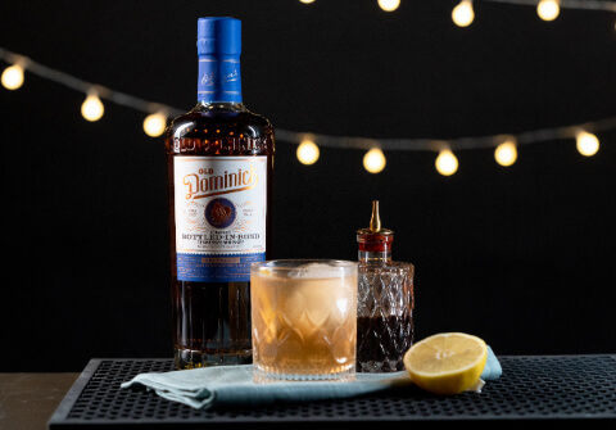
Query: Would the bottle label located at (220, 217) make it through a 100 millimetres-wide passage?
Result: Yes.
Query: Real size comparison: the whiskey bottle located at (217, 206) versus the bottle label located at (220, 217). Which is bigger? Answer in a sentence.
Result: Of the whiskey bottle located at (217, 206) and the bottle label located at (220, 217), the one you would call bigger is the whiskey bottle.
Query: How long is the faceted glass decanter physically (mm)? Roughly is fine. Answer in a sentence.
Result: The span of the faceted glass decanter along its longest direction is 143 millimetres.
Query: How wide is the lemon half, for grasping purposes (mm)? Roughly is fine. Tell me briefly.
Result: For the lemon half, the width is 63 millimetres.
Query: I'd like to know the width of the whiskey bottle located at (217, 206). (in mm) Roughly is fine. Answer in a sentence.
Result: Width-wise, the whiskey bottle located at (217, 206) comes in at 84 millimetres.
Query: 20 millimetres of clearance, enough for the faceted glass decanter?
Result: No.
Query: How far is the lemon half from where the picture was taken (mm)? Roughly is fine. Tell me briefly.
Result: The depth of the lemon half is 1036 millimetres.
